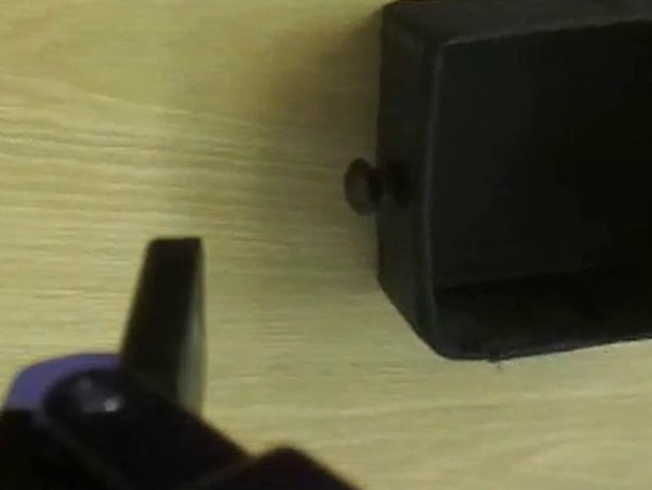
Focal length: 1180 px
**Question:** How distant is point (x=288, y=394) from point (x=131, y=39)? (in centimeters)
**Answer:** Around 18.6 cm.

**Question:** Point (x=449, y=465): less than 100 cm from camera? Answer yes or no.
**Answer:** Yes.

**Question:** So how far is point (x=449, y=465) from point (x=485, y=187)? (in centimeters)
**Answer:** Around 15.1 cm.

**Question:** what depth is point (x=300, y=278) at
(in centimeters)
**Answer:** Around 54.1 cm.

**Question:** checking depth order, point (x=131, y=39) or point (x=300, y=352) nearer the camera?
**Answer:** Point (x=131, y=39).

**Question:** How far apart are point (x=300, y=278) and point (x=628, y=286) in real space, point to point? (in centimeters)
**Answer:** Around 15.1 cm.

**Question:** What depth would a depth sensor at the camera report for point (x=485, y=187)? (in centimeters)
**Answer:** Around 53.7 cm.

